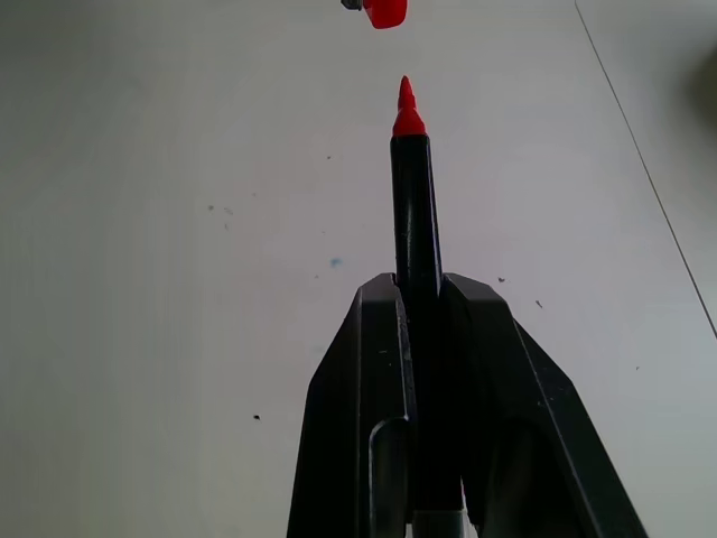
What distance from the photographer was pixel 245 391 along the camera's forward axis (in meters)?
0.166

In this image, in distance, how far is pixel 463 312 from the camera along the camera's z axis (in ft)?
0.254

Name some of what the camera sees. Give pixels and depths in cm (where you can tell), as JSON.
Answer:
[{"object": "cap", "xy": [383, 12]}, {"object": "marker", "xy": [415, 214], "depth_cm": 9.6}]

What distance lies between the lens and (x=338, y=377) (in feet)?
0.211

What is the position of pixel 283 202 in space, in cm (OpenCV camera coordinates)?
(-3.2, -3.1, 20.7)

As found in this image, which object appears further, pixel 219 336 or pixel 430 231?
pixel 219 336

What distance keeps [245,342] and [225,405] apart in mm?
25

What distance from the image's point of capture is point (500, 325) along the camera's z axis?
0.071m

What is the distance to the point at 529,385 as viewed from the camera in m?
0.062

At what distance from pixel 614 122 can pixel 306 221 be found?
23.9cm

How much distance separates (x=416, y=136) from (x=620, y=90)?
0.979 ft

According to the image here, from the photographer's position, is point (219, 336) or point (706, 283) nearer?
point (219, 336)

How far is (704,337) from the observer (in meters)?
0.243

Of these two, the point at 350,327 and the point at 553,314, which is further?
the point at 553,314

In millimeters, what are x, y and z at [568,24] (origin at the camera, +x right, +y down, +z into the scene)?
(168, -191, 339)

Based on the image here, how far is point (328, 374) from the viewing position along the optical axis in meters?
0.065

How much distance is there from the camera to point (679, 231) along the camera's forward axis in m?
0.274
